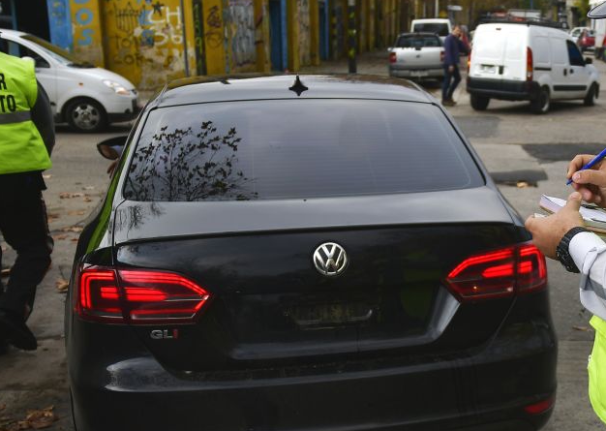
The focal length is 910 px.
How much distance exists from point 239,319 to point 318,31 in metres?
35.4

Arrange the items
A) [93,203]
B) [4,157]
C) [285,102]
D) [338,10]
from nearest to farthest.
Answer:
[285,102] → [4,157] → [93,203] → [338,10]

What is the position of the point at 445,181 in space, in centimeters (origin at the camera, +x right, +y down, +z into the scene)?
(56, -13, 357)

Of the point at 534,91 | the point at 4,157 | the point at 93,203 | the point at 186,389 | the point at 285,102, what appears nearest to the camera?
the point at 186,389

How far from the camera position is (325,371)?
9.99 ft

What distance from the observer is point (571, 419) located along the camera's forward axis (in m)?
4.18

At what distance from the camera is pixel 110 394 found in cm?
304

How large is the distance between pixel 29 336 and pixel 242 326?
2535mm

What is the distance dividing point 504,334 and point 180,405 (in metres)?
1.17

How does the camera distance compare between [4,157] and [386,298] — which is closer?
[386,298]

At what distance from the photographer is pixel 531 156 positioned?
13.2 meters

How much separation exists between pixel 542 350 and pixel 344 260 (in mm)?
850

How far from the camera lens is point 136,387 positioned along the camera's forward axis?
3014 mm

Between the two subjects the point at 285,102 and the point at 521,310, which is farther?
the point at 285,102

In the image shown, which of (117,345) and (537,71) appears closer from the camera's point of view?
(117,345)

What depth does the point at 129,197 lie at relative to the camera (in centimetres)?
342

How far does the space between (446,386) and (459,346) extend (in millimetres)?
151

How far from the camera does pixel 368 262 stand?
9.99 feet

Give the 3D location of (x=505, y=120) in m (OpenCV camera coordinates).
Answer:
(4.09, -1.91, 18.20)

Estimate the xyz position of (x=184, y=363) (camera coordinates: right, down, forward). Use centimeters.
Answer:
(-39, 49, 302)

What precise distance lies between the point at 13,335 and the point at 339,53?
122 ft

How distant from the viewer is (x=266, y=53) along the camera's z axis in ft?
92.8

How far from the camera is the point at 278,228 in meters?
3.06
